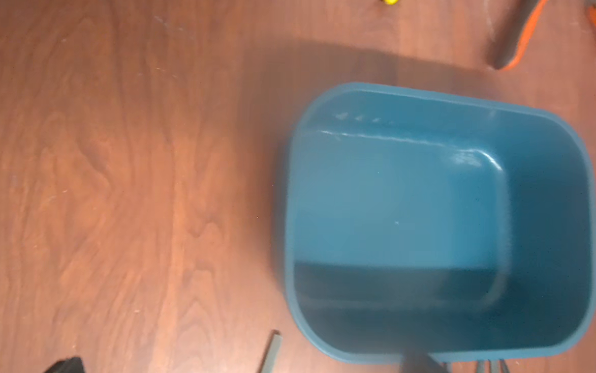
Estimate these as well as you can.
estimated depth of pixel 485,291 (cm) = 33.1
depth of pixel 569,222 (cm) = 30.8
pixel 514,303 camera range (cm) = 32.6
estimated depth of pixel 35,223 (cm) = 21.1
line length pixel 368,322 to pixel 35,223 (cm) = 25.3
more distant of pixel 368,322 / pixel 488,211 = pixel 488,211
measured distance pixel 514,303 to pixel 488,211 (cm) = 7.4
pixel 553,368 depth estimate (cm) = 36.4
